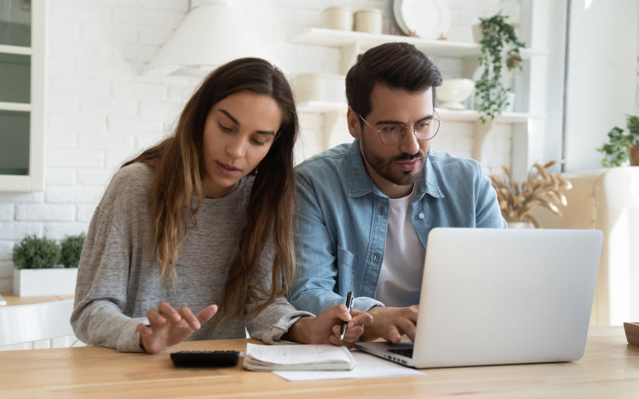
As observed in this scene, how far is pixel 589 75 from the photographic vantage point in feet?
12.7

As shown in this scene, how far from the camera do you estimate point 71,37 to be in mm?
3119

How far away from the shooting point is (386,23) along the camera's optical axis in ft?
11.7

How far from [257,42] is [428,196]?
136cm

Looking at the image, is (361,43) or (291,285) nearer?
(291,285)

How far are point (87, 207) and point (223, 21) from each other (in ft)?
3.29

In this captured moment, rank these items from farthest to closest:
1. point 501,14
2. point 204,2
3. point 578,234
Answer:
point 501,14
point 204,2
point 578,234

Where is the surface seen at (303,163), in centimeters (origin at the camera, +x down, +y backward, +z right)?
(-9, -188, -4)

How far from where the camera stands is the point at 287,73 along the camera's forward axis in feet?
11.0

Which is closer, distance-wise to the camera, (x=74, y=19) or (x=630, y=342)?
(x=630, y=342)

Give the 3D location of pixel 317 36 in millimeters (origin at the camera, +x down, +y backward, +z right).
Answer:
(-745, -3316, -10)

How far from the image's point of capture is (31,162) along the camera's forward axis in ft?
9.46

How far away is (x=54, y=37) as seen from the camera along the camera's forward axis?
310 centimetres

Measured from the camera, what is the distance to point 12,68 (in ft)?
9.36

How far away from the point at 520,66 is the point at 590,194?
812mm

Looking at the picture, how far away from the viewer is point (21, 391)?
94 cm

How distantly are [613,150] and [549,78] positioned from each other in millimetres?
599

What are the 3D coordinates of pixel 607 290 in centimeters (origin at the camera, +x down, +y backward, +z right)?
(38, -302, 119)

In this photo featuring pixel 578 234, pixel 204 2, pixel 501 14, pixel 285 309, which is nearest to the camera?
pixel 578 234

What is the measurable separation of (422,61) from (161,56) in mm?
1497

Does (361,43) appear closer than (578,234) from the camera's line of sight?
No

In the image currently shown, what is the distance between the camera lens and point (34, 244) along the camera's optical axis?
9.48ft

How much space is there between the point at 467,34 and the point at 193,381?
310 cm
